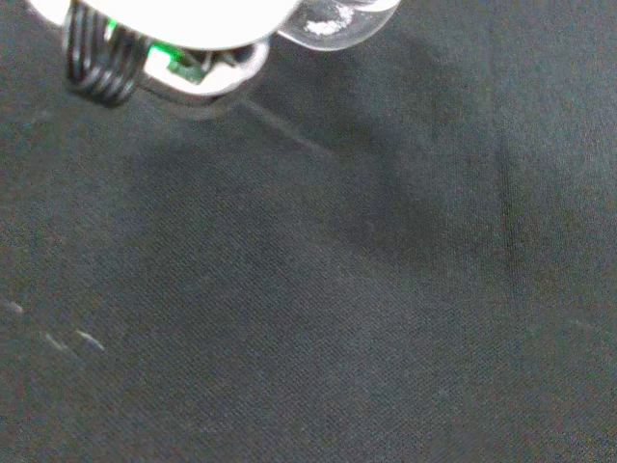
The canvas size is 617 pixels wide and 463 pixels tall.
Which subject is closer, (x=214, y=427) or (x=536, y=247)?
(x=214, y=427)

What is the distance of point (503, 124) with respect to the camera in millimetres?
175

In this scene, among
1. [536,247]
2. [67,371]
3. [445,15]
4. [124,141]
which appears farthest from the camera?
[445,15]

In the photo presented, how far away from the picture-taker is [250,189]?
13.7cm

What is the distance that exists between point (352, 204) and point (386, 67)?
1.86 inches

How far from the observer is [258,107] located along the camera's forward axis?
0.147 meters

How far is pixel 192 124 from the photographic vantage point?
13.8 centimetres

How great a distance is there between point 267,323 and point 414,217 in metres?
0.049

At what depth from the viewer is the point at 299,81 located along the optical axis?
6.09 inches

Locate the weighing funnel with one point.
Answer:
(337, 17)

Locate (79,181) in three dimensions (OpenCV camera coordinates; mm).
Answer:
(-48, -11, 123)

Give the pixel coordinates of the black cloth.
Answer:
(337, 319)

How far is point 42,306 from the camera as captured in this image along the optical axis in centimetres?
11.2

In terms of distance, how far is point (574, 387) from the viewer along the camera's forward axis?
14.7cm

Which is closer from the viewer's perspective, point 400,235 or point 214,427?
point 214,427

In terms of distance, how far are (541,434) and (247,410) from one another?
0.231ft

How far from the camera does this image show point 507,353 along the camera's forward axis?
0.472 ft

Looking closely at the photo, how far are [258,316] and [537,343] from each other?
72 millimetres

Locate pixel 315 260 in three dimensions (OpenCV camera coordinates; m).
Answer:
(0.001, 0.007, 0.135)
